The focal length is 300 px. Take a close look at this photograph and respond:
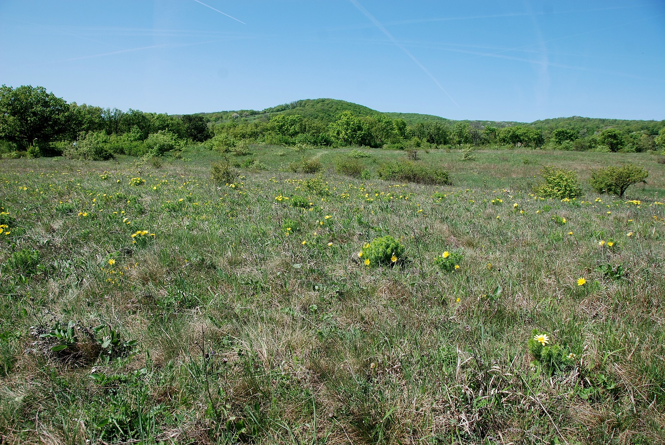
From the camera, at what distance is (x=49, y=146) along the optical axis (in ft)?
122

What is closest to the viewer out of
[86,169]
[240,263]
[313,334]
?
[313,334]

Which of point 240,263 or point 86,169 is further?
point 86,169

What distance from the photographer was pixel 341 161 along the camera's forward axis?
24703mm

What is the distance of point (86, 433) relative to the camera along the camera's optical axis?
155cm

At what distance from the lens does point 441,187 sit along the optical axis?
15266 mm

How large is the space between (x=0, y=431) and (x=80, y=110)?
6137 centimetres

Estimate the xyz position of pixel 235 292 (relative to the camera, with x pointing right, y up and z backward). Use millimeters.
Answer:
(-954, -692, -2928)

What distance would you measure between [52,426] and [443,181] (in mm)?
23462

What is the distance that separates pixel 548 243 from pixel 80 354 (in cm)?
553

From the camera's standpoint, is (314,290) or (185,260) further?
(185,260)

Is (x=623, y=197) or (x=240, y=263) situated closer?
(x=240, y=263)

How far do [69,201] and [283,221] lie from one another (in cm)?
517

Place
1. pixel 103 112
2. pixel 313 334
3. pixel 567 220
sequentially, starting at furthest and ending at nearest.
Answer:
pixel 103 112, pixel 567 220, pixel 313 334

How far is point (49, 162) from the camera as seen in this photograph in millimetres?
20312

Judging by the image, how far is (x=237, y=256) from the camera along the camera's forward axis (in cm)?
375

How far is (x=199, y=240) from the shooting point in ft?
14.2

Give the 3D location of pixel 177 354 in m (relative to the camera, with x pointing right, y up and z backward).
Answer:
(-1.13, -0.96, -2.17)

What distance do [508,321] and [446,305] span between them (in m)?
0.50

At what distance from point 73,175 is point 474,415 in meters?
16.4

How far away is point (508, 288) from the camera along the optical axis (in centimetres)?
290

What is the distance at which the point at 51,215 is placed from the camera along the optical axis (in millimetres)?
5570

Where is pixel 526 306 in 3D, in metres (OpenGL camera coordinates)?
(1.72, -0.75, -2.65)
